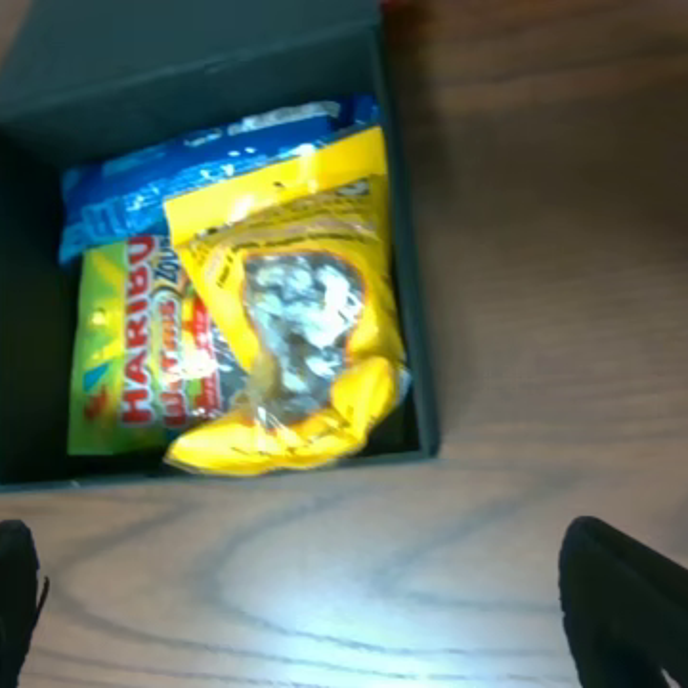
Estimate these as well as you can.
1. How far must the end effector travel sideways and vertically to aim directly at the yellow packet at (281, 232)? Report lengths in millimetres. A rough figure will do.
Left: 5 millimeters and up: 3 millimeters
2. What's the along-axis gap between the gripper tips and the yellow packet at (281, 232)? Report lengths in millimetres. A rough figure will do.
191 millimeters
